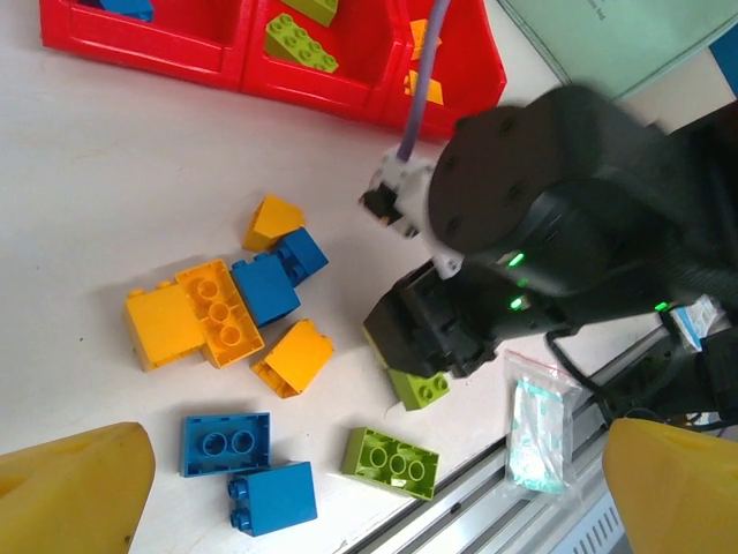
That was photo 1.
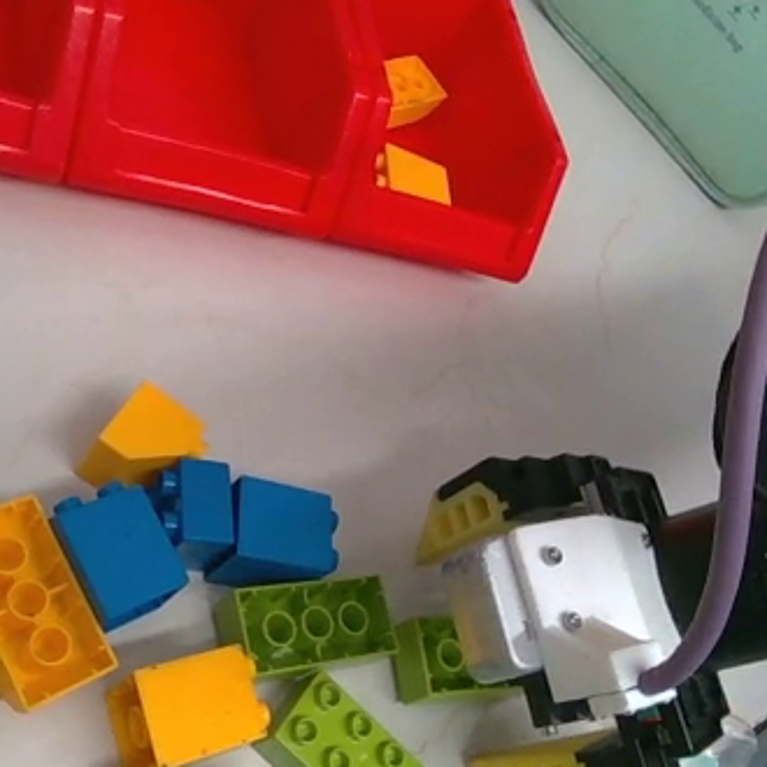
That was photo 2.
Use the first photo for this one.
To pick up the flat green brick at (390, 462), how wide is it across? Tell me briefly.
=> 31 mm, roughly.
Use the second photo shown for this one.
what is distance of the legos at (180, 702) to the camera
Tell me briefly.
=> About 286 mm.
